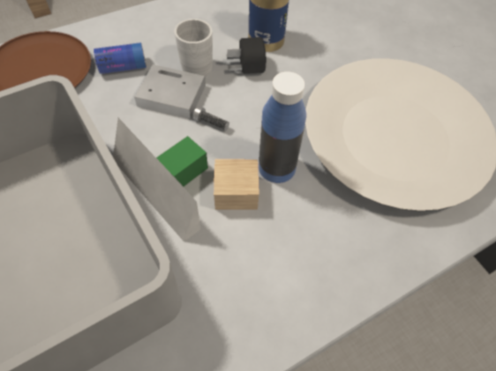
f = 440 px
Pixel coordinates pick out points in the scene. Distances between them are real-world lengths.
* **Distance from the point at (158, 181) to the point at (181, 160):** 3.8cm
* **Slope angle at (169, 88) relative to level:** 0°
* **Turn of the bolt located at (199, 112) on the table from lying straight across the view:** 28°
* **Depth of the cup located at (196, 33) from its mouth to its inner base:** 5.7cm
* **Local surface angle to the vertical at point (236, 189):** 90°
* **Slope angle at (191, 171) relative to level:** 90°
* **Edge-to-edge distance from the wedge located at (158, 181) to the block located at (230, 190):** 2.7cm
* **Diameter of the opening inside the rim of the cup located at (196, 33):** 4.2cm
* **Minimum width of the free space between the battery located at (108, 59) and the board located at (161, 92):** 1.0cm
